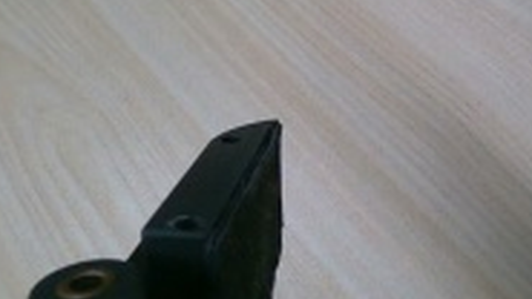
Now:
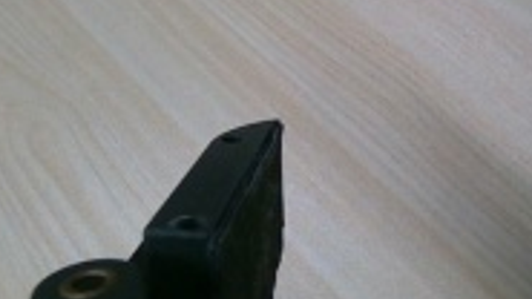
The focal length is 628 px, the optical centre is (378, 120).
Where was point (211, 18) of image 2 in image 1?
[251, 31]
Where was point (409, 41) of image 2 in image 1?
[461, 69]
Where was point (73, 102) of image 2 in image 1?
[104, 110]
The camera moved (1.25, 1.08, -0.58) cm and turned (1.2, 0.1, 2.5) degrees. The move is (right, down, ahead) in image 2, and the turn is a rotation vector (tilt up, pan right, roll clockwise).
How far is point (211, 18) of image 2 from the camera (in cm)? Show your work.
Match in image 1: (251, 31)
Lens distortion: small
Without the rotation = (251, 31) rotated by (-1.2, -0.1, -2.5) degrees = (247, 50)
Disparity in x = 247 − 211 = 36 px
Pixels from centre = 247 − 378 = -131 px
Depth = (focal length × move right − pixels from centre × move ahead) ÷ disparity = (628 × 1.25 − (-131) × (-0.58)) ÷ 36 = (785 − 75.98) ÷ 36 = 709.02 ÷ 36 = 19.7 cm
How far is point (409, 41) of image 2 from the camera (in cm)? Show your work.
Match in image 1: (461, 69)
Lens distortion: small
Without the rotation = (461, 69) rotated by (-1.2, -0.1, -2.5) degrees = (458, 79)
Disparity in x = 458 − 409 = 49 px
Pixels from centre = 458 − 378 = 80 px
Depth = (focal length × move right − pixels from centre × move ahead) ÷ disparity = (628 × 1.25 − 80 × (-0.58)) ÷ 49 = (785 − (-46.4)) ÷ 49 = 831.4 ÷ 49 = 17.0 cm
